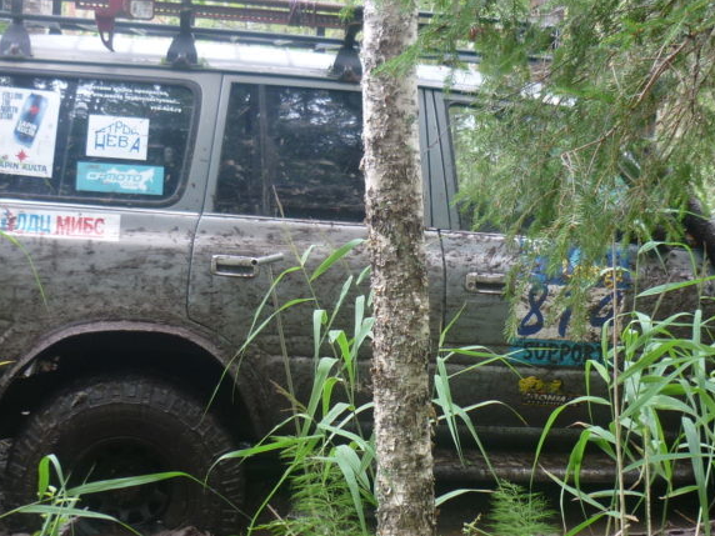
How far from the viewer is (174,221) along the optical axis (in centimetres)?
331

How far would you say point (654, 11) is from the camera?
2.09 meters

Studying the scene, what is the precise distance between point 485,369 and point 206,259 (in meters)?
1.19

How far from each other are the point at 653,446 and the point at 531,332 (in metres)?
1.10

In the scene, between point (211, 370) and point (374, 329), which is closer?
point (374, 329)

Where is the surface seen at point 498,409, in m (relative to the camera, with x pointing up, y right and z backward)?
(-0.58, 0.57, -3.47)

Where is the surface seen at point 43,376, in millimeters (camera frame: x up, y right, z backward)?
(-419, -1215, -3290)

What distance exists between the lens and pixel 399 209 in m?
2.11

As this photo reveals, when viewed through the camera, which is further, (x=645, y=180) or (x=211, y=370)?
(x=211, y=370)

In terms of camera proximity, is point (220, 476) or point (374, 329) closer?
point (374, 329)

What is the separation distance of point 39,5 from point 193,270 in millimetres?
7406

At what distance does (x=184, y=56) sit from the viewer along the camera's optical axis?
342cm

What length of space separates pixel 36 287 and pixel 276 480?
142 centimetres

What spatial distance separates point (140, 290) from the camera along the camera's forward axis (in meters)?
3.22

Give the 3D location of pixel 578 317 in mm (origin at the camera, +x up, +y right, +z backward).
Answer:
(-121, 536, -2063)

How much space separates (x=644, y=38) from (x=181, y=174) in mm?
1935

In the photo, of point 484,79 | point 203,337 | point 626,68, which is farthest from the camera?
point 203,337

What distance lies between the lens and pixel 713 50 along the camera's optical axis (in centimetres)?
207

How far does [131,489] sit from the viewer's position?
10.9 feet

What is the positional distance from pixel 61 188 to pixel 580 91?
214 centimetres

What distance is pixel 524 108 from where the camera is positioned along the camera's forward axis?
2.25 m

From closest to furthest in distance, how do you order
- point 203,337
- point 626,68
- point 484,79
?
point 626,68 < point 484,79 < point 203,337

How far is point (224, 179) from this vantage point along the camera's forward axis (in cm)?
340
